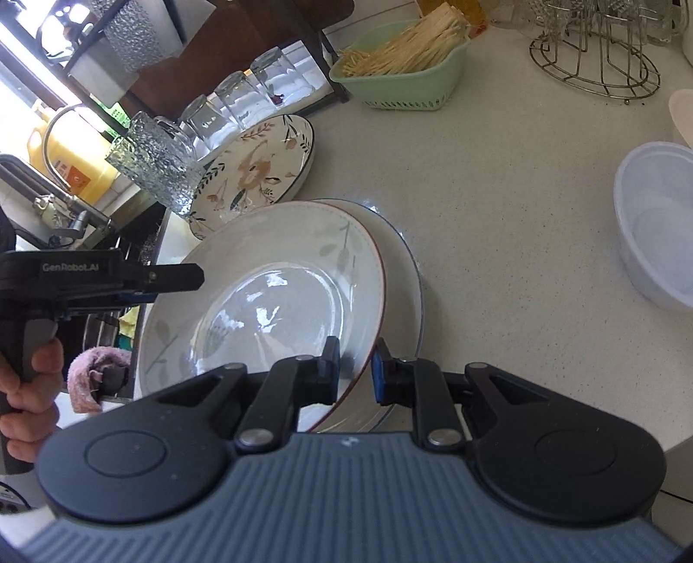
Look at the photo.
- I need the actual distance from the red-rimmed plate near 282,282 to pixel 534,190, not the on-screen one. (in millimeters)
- 196 millimeters
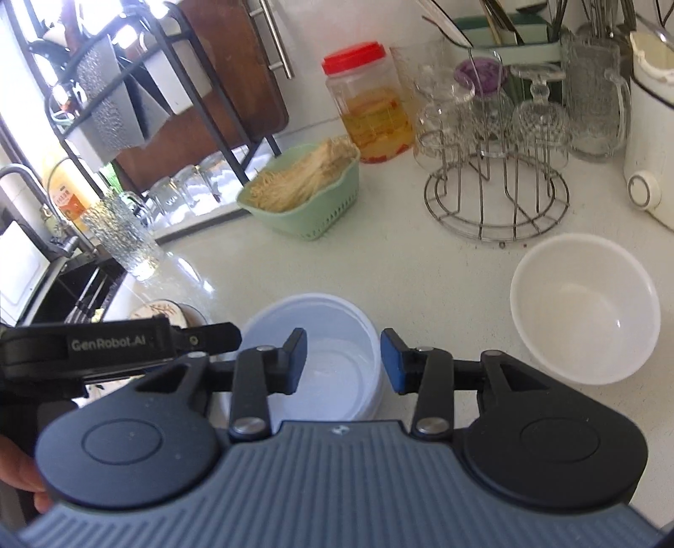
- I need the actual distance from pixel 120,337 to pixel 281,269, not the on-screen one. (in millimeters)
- 246 millimeters
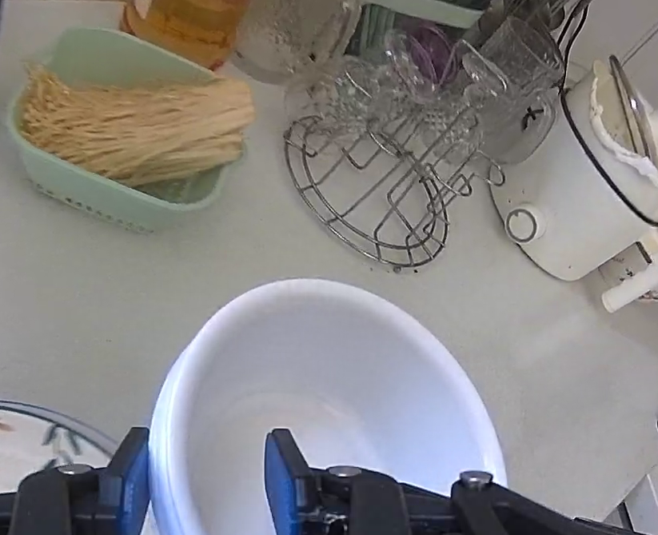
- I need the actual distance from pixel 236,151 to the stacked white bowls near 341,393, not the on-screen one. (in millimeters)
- 199 millimeters
